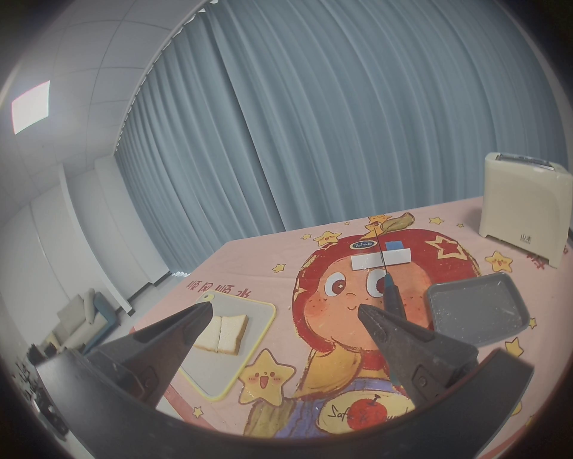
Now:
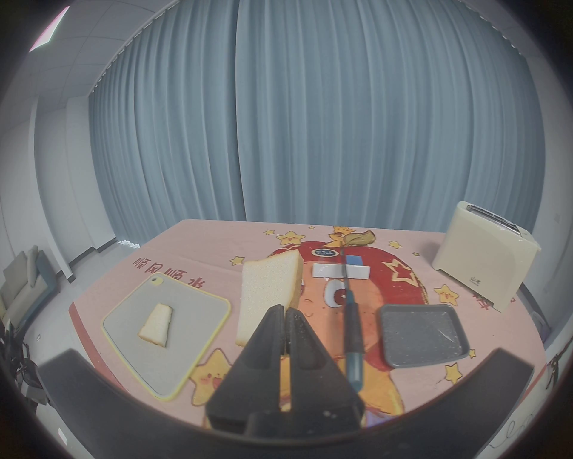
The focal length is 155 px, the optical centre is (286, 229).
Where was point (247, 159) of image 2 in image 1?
[273, 174]
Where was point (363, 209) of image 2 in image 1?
[399, 193]
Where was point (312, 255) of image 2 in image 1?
[351, 249]
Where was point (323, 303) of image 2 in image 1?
[365, 295]
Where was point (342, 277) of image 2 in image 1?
[383, 265]
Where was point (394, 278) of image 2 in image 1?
[440, 255]
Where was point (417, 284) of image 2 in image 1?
[466, 257]
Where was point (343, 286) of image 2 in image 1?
[384, 274]
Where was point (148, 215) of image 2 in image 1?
[196, 245]
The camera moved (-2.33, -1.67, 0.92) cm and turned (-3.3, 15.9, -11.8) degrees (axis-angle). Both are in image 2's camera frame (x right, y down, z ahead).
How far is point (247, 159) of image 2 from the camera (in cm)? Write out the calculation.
Match in image 1: (273, 174)
Lens distortion: small
Corrected for the turn = (273, 174) rotated by (3.3, -15.9, 11.8) degrees = (241, 154)
Shift in x = 241 − 247 = -6 px, too small to triangulate
Estimated depth ≈ 93.8 cm
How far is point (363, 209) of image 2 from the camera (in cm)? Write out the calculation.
Match in image 1: (399, 193)
Lens distortion: too large to triangulate
Estimated depth ≈ 93.8 cm
